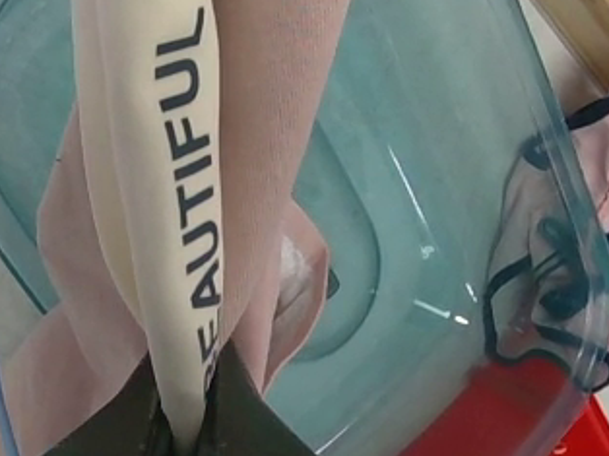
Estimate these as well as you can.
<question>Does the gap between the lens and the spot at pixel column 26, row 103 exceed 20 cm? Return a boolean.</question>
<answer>True</answer>
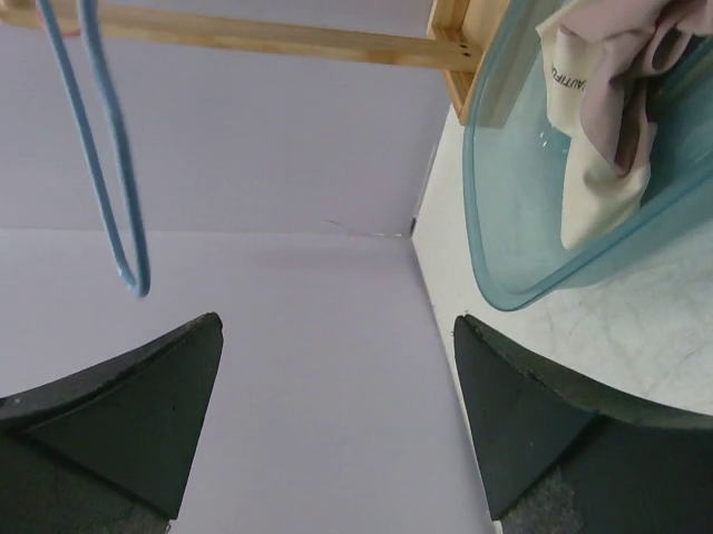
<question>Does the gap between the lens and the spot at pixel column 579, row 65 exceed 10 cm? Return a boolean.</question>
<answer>True</answer>
